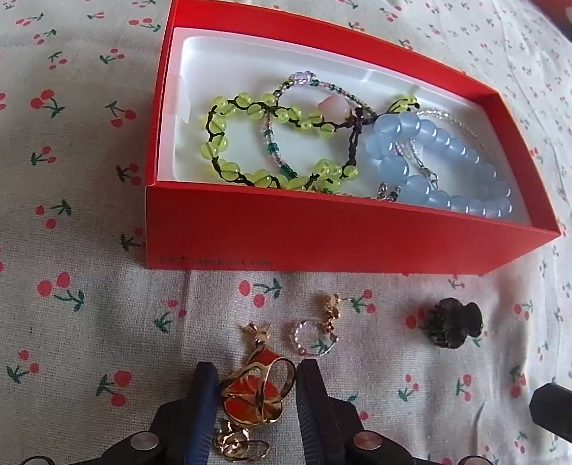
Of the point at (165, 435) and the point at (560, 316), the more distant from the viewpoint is the point at (560, 316).
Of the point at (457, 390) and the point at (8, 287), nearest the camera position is the point at (8, 287).
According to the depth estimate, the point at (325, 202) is ninety-seven millimetres from the camera.
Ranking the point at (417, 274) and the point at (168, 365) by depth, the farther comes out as the point at (417, 274).
